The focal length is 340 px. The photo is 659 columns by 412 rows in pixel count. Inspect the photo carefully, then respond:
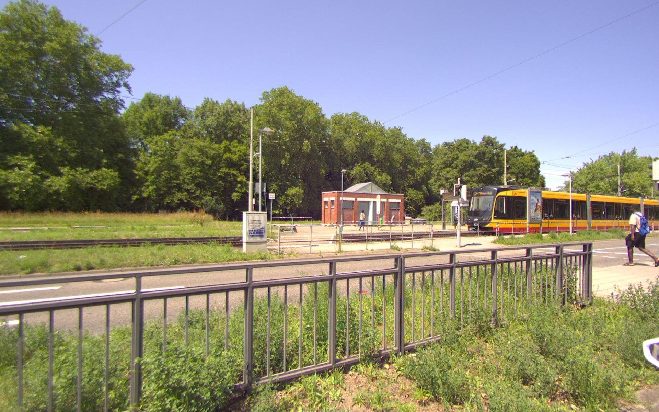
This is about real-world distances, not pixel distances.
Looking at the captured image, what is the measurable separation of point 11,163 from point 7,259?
3322 centimetres

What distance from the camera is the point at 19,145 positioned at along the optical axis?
34.6 m

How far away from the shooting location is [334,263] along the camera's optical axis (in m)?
10.2

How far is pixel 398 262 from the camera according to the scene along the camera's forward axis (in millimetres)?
10642

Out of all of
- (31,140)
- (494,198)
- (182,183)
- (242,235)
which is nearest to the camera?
(242,235)

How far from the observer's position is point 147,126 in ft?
209

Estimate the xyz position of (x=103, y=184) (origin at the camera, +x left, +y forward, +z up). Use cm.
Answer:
(2447, 3624, 252)

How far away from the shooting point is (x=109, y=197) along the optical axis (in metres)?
40.6

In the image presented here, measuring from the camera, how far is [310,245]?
1404cm

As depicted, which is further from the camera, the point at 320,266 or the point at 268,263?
the point at 268,263

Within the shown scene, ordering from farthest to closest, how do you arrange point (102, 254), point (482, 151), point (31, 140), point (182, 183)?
point (482, 151) → point (182, 183) → point (31, 140) → point (102, 254)

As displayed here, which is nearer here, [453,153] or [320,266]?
[320,266]

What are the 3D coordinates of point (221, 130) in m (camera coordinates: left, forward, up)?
(18.76, 57.59, 12.69)

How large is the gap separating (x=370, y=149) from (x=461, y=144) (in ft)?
57.9

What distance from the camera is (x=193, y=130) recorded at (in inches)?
2263

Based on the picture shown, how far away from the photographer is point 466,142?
214ft

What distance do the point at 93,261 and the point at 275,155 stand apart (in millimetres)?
46586

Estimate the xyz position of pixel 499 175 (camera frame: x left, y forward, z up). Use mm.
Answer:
(-29757, 60031, 5677)

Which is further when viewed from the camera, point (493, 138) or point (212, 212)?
point (493, 138)

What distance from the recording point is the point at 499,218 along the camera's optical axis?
75.3 feet

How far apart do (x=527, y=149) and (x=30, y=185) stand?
272ft

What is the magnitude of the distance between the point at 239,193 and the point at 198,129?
14607 millimetres

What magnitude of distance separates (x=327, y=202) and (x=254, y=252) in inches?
893
